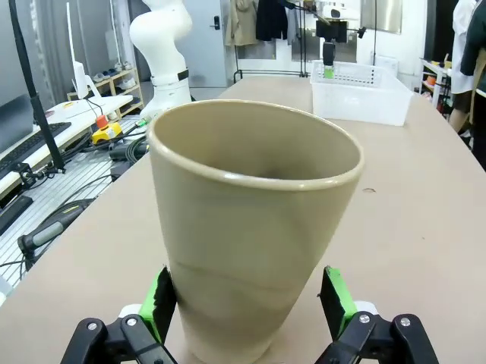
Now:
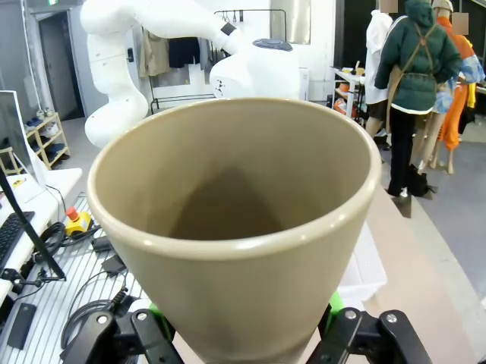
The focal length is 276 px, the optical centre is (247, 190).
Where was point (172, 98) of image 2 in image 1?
[257, 71]
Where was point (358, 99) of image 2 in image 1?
[444, 93]
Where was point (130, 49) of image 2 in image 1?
[216, 17]
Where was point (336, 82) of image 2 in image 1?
[424, 74]
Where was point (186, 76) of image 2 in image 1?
[273, 51]
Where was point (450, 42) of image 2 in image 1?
out of view
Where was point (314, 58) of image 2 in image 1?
[404, 49]
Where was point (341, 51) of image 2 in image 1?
[432, 45]
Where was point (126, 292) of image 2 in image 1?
hidden
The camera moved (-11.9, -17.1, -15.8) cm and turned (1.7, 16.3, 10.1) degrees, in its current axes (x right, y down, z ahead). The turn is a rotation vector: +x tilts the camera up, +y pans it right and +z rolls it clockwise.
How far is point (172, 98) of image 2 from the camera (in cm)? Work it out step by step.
In image 1: (257, 71)
Lens distortion: too large to triangulate
Estimated depth ≈ 383.9 cm
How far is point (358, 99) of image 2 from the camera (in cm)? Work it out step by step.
In image 1: (444, 93)
Lens distortion: too large to triangulate
Estimated depth ≈ 275.2 cm
